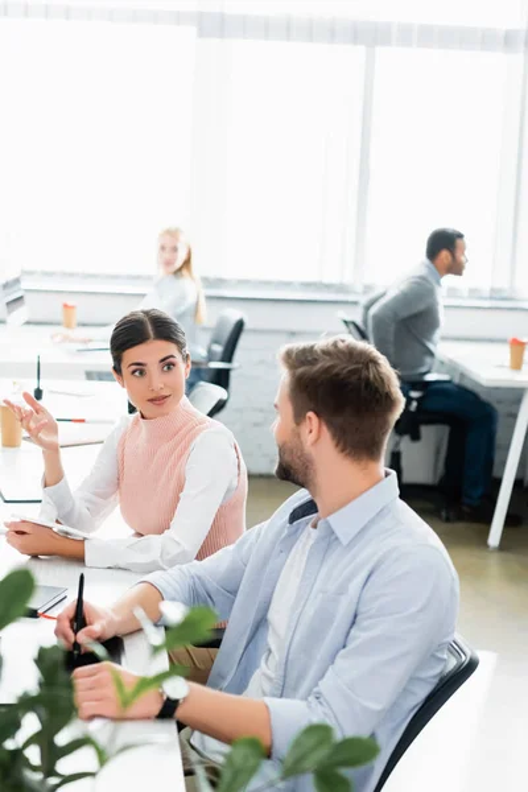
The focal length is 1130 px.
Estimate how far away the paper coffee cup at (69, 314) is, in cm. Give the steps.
Opposite edges: (68, 303), (69, 330)
True size ≈ 13.0 cm
Apparent size = sqrt((69 - 68)^2 + (330 - 303)^2) = 27 px
Distance from the camera = focal length * true size / apparent size = 1130 * 13.0 / 27 = 544.1 cm
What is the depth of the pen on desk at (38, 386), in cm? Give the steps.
Opposite edges: (38, 354), (38, 401)
True size ≈ 16.2 cm
Apparent size = 401 - 354 = 47 px
Distance from the camera = focal length * true size / apparent size = 1130 * 16.2 / 47 = 389.5 cm
